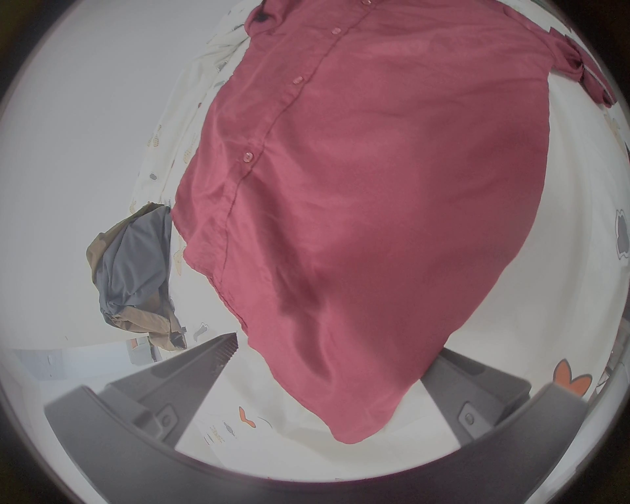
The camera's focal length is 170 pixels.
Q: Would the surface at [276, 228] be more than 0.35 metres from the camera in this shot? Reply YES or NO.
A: NO.
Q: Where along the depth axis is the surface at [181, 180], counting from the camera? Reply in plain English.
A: The depth is 0.289 metres.
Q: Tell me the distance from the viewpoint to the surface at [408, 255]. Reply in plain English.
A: Maybe 0.092 metres.
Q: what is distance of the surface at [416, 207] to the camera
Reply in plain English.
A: It's roughly 0.089 metres from the lens.
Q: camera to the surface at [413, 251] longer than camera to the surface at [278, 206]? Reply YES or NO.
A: NO.
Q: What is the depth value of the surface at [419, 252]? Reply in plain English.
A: About 0.088 metres.
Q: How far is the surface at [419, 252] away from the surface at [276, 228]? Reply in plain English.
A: My estimate is 0.108 metres.
